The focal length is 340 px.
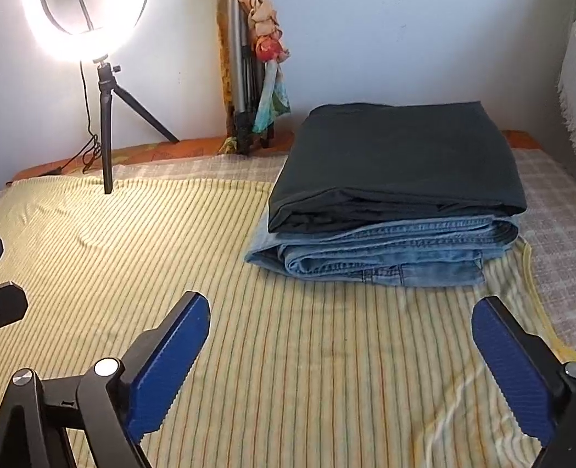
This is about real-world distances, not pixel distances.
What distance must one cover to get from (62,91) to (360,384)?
2.310ft

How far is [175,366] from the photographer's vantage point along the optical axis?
0.087 metres

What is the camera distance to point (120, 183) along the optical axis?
19.13 inches

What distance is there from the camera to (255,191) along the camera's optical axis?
42.7 cm

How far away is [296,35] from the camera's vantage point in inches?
17.94

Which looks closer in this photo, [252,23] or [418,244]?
[418,244]

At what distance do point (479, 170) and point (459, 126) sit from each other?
8.2 centimetres

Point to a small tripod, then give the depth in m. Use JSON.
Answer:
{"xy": [106, 104], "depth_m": 0.456}

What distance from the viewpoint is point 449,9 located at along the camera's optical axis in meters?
0.393

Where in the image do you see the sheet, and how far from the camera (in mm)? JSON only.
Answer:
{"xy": [309, 379], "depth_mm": 240}

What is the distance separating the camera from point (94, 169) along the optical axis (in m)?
0.544

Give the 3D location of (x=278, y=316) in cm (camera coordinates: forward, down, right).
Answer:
(28.7, 7.1, -1.0)

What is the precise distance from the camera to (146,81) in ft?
1.694

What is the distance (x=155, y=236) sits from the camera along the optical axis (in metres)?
0.386

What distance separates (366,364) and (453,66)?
48.2 centimetres

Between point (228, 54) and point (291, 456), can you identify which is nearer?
point (291, 456)

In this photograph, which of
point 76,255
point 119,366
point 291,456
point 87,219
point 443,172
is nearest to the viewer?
point 119,366

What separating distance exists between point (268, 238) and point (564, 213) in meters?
0.377

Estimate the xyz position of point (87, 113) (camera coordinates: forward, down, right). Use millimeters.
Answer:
(557, -223, -409)

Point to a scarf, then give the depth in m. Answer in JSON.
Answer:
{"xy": [270, 50], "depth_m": 0.410}
